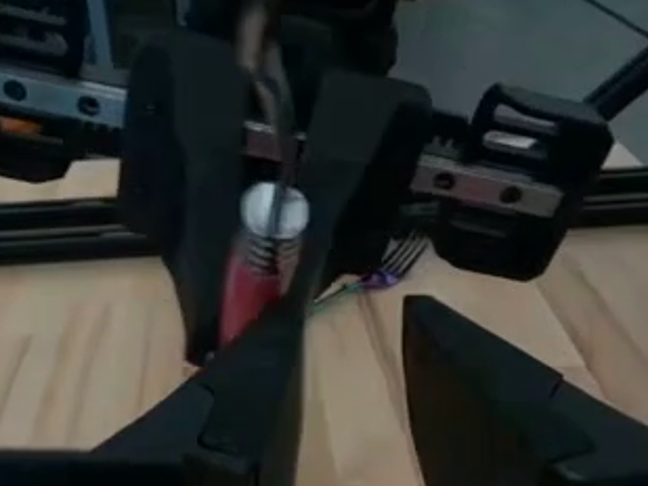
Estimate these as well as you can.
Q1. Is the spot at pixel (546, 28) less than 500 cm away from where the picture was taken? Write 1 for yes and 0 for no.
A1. 1

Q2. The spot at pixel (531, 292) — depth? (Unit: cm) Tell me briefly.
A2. Estimated at 54.4 cm.

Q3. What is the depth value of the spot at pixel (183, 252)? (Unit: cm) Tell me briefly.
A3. Maybe 14.4 cm.

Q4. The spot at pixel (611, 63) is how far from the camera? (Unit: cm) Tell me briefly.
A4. Estimated at 327.7 cm.

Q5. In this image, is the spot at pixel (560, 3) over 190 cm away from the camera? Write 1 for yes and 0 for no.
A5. 1

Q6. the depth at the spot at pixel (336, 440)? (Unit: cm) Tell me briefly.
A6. I'd say 42.0 cm.

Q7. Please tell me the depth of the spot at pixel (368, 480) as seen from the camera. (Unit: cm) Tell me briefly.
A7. Around 39.8 cm.

